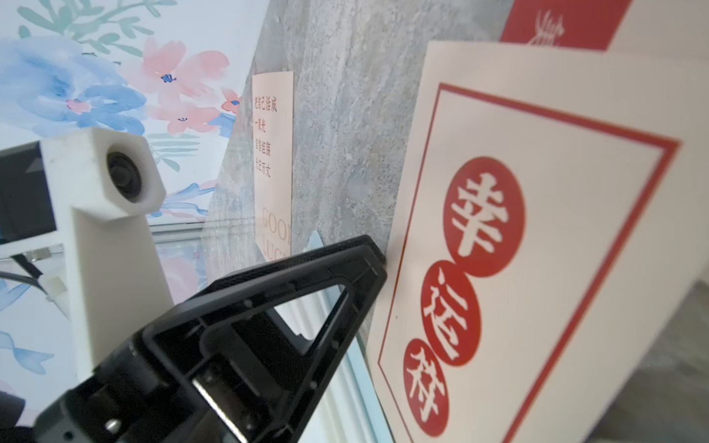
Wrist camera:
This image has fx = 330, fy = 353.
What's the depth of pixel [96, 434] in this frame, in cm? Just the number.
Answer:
10.2
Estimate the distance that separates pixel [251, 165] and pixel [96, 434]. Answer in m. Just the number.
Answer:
0.258
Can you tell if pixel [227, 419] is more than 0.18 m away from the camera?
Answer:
no
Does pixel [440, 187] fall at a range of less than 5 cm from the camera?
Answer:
no
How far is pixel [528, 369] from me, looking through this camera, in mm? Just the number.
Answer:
85
